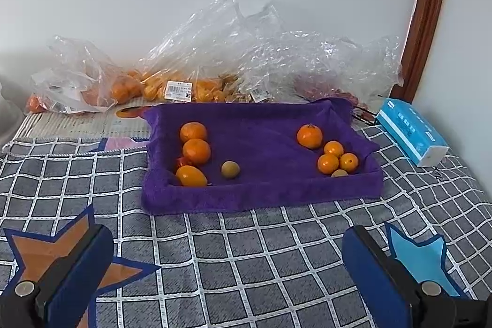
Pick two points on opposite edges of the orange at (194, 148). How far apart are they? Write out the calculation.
True size ≈ 4.1 cm
Edge pixels: (186, 142), (208, 159)
Size in pixels = sqrt((208 - 186)^2 + (159 - 142)^2) = 28 px
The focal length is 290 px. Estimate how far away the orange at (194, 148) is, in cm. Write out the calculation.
Distance from the camera = focal length * true size / size in pixels = 290 * 4.1 / 28 = 42.5 cm
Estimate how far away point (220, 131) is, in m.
0.494
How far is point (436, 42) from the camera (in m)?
0.613
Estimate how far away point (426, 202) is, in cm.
39.3
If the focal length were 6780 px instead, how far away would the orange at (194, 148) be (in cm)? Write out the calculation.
Distance from the camera = focal length * true size / size in pixels = 6780 * 4.1 / 28 = 992.8 cm
